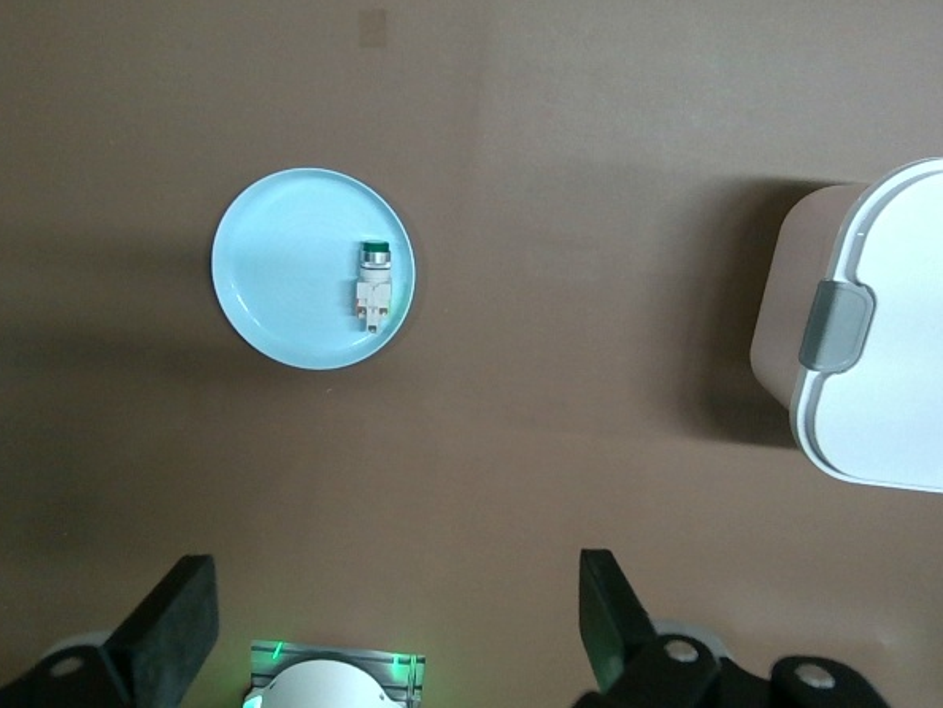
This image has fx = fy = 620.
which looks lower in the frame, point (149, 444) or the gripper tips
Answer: In the frame, the gripper tips appear lower than point (149, 444).
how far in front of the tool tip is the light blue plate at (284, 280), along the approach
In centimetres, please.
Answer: 41.9 cm forward.
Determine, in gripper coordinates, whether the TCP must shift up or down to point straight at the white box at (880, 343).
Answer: It's up in the gripper's frame.
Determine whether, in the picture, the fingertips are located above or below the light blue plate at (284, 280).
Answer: The fingertips appear below the light blue plate at (284, 280) in the picture.
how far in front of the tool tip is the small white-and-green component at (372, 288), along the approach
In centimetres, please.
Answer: 38.7 cm forward.
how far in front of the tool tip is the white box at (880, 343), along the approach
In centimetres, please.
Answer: 27.2 cm forward.
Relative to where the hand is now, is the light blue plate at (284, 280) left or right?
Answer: The answer is left.
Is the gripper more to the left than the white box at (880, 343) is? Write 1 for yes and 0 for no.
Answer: 1
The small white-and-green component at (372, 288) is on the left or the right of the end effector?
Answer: Looks like left.
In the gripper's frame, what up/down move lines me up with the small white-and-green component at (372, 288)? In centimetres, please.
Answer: Go 6.8 cm up.
